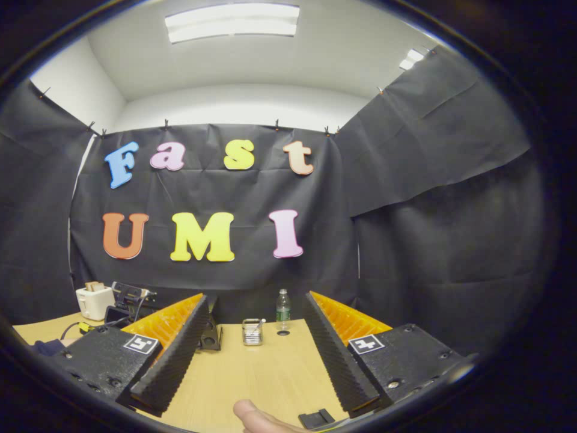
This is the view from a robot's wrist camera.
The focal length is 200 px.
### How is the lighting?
Bright, from ceiling lights

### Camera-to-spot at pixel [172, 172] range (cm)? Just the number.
99.0

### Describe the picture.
A fisheye view shows a two-jawed gripper over a wooden table with a few objects, in front of black curtains with colourful letters spelling "Fast UMI".

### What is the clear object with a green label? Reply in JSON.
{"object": "bottle"}

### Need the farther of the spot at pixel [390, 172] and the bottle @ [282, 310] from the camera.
spot at pixel [390, 172]

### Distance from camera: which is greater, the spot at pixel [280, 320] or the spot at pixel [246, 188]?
spot at pixel [246, 188]

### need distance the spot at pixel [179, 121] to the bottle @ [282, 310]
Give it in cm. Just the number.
152.9

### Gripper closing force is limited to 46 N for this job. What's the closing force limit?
The closing force limit is 46 N.

